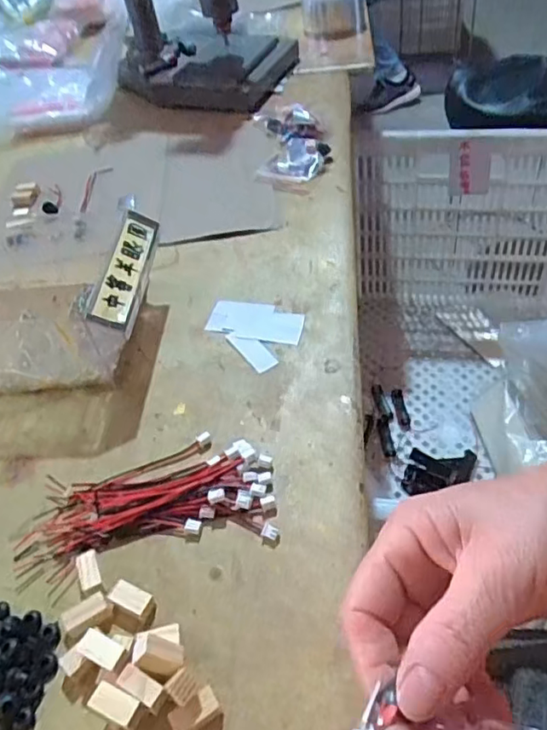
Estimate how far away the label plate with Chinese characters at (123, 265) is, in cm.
40.3
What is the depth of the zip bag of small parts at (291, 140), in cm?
60.9
